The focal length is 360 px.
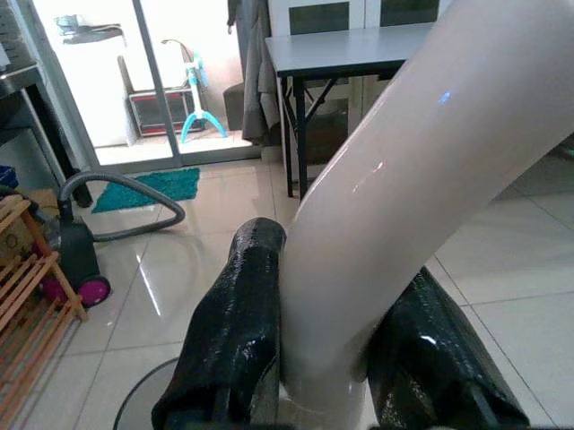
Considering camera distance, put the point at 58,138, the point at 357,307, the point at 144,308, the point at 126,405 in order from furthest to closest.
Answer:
the point at 58,138 > the point at 144,308 > the point at 126,405 > the point at 357,307

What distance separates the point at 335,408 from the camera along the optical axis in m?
0.077

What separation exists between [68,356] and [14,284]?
9.73 inches

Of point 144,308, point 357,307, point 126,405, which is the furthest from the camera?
point 144,308

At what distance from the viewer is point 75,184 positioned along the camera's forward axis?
43.20 inches

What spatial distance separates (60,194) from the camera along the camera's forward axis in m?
1.080

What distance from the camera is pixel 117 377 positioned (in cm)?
94.9

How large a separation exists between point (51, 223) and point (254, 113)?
0.938m

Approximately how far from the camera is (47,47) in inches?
62.23

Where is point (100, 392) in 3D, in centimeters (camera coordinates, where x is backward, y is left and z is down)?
(-92.0, 47.0, 45.6)

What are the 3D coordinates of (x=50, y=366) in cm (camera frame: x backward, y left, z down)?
(-99.0, 64.0, 42.0)

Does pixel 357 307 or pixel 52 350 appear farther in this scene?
pixel 52 350

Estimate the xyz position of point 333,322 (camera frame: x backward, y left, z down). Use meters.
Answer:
(-0.062, -0.008, 0.019)

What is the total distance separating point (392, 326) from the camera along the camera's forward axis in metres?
0.061

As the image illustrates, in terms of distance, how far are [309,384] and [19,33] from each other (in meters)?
1.801

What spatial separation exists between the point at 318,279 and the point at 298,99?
34.90 inches

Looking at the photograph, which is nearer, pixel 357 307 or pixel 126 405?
pixel 357 307

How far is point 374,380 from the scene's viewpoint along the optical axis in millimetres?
66

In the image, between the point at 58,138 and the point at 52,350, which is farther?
the point at 58,138

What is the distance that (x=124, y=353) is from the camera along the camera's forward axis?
1005 millimetres

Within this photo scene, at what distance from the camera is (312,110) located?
3.288 ft

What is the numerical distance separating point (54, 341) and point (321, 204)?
1.220 metres

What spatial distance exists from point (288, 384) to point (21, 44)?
70.04 inches
